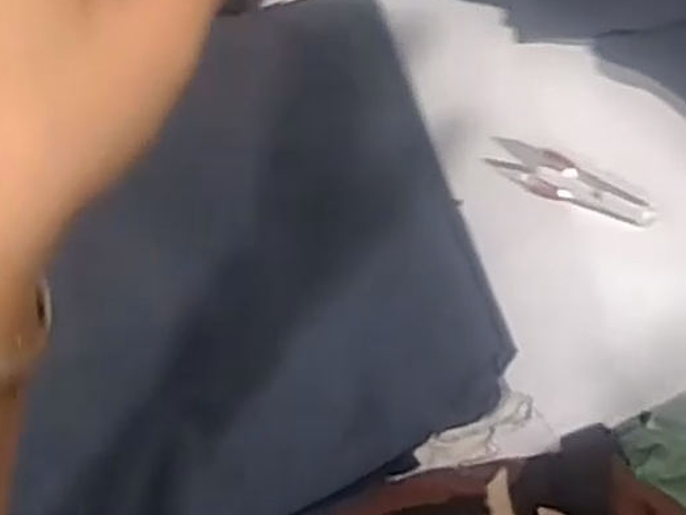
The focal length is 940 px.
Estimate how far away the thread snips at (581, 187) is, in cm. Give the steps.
Edges: (483, 158), (657, 216)
Actual span ≈ 11.1 cm
Apparent span = √((657 − 483)² + (216 − 158)²) = 183 px
Distance = focal length × actual span / apparent span = 940 × 11.1 / 183 = 57.0 cm
